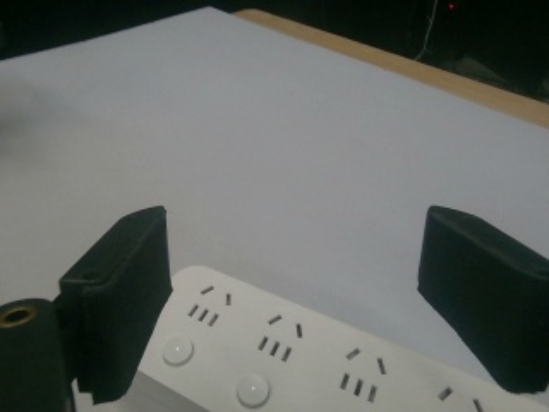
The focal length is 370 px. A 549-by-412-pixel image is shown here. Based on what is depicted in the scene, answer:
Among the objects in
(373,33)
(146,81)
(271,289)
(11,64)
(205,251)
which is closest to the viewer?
(271,289)

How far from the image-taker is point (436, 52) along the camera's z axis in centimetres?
173.1

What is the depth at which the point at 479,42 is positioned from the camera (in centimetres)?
156.7

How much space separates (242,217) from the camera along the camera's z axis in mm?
293

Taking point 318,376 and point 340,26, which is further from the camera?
point 340,26

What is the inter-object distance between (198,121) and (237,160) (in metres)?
0.086

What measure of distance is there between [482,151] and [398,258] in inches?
6.69

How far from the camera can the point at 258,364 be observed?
176 mm

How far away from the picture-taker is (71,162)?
1.128ft

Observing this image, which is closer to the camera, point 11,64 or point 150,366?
point 150,366

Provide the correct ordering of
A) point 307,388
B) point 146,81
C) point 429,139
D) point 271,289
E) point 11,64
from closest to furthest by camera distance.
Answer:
point 307,388
point 271,289
point 429,139
point 146,81
point 11,64

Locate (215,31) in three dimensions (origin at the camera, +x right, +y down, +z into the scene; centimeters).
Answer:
(-9.9, -28.9, 61.2)

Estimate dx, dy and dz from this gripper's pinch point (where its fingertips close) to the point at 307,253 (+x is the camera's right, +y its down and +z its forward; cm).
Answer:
(2.1, 2.7, 15.4)

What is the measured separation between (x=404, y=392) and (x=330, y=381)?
3.3 cm

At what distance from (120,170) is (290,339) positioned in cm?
23.2

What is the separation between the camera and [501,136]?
1.249ft

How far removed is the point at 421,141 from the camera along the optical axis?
14.72 inches

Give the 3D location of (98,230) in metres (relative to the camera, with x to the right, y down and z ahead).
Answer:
(-0.135, 0.019, 0.279)

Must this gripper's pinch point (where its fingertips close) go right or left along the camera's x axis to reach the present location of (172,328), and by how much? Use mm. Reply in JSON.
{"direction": "left", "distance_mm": 55}

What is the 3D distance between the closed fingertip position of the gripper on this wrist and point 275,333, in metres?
0.095

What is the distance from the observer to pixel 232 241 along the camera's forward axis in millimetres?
274

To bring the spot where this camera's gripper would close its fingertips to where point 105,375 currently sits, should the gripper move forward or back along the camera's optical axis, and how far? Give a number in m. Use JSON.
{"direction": "back", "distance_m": 0.046}

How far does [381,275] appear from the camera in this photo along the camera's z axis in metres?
0.254

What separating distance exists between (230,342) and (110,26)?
64.2 centimetres

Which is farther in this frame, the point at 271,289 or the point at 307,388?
the point at 271,289

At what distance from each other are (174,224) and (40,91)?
314mm

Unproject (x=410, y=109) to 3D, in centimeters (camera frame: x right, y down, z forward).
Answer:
(15.0, -10.7, 42.0)
